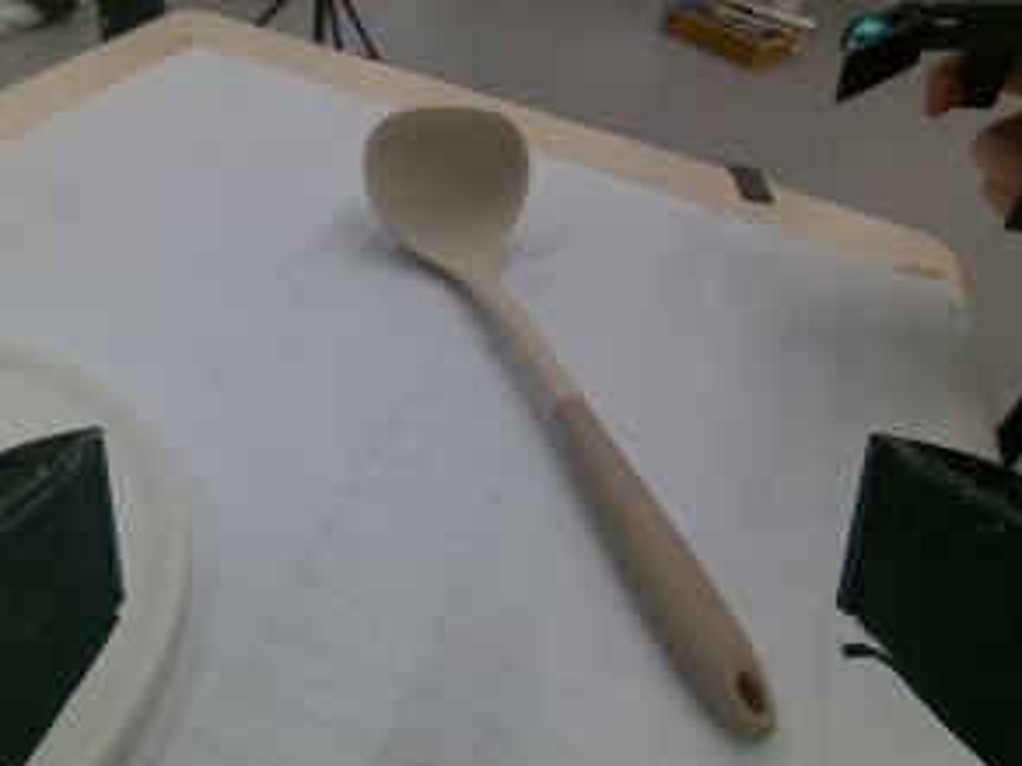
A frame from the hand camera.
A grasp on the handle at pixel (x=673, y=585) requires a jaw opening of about 0.020 metres.
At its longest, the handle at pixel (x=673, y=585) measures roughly 0.132 metres.
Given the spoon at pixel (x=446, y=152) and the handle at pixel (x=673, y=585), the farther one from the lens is the spoon.
